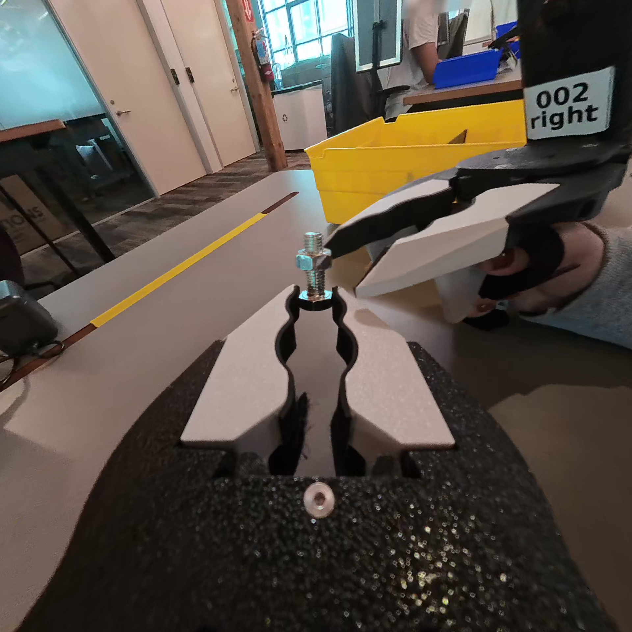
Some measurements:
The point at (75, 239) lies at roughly 2.81 m from the camera.
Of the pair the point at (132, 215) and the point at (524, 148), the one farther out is the point at (132, 215).
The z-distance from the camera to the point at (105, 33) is 2.78 m.
